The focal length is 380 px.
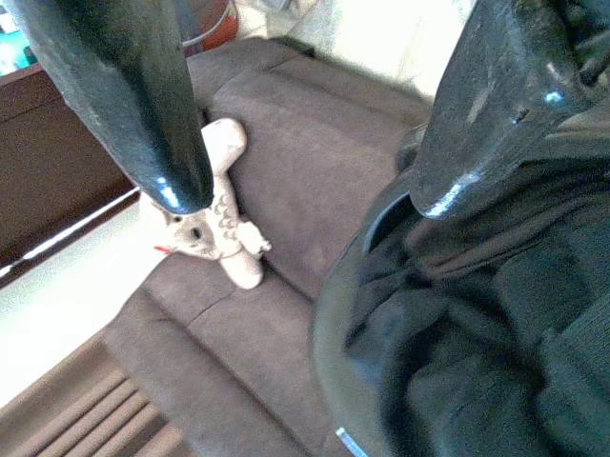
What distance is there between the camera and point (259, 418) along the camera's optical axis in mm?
867

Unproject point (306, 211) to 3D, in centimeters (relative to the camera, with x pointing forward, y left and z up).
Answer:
(70.9, -0.1, 4.0)

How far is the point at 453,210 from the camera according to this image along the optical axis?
0.094 m

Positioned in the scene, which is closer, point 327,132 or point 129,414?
point 327,132

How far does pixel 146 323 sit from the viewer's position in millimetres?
979

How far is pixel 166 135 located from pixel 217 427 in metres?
0.944

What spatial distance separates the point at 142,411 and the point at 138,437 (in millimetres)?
65

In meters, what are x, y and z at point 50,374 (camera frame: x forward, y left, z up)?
(1.037, 0.717, -0.397)

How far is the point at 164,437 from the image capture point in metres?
1.014

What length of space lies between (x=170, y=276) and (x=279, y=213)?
1.360 ft

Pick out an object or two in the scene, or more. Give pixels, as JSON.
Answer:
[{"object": "dark clothes", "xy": [476, 313]}]

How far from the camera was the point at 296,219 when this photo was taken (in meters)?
0.738

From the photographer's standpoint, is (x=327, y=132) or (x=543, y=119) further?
(x=327, y=132)

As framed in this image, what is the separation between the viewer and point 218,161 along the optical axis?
71.8cm

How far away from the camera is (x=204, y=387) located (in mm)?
899

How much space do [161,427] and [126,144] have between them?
3.879 ft

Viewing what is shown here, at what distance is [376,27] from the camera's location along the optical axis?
785 mm

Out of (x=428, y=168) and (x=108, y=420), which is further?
(x=108, y=420)
